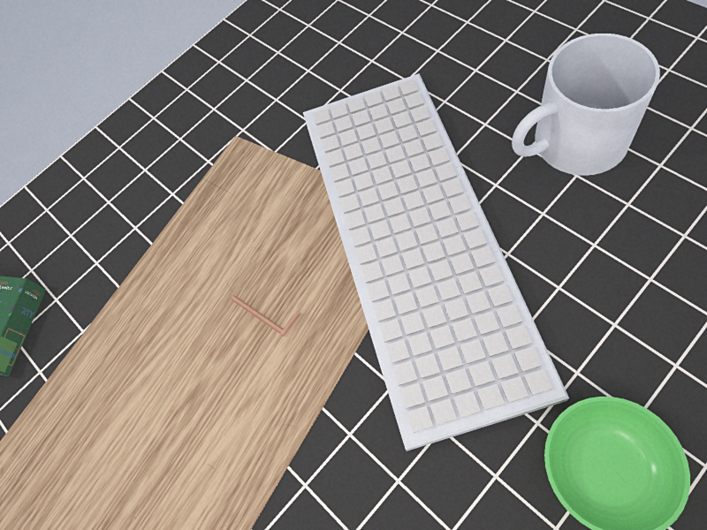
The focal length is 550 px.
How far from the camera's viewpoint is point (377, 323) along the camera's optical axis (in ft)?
1.521

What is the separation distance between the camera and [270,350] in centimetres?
48.3

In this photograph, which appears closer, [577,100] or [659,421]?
[659,421]

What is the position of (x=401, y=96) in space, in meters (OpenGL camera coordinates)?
(0.050, 0.174, -0.567)

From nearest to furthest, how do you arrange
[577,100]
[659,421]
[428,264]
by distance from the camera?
[659,421]
[428,264]
[577,100]

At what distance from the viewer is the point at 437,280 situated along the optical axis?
0.469 meters

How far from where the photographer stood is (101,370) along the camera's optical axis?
50.3 centimetres

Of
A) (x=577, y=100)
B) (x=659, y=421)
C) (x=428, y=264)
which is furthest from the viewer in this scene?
(x=577, y=100)

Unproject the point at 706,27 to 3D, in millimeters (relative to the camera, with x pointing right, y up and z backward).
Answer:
(359, 241, -556)

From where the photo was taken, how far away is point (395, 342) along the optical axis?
451mm

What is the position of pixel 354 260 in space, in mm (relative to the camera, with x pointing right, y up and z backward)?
(1, 4, -494)

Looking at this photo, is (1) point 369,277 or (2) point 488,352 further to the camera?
(1) point 369,277

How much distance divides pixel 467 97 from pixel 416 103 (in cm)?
5.8

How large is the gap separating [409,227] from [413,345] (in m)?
0.111

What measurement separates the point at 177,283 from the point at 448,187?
27.5 cm

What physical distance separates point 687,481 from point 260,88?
1.787ft

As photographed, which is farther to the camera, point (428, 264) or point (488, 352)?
point (428, 264)

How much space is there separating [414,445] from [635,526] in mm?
156

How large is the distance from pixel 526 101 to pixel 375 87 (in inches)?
6.28

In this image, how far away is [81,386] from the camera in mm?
499

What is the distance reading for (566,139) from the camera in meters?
0.475

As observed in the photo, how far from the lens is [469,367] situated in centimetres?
43.2

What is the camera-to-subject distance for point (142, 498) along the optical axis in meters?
0.446
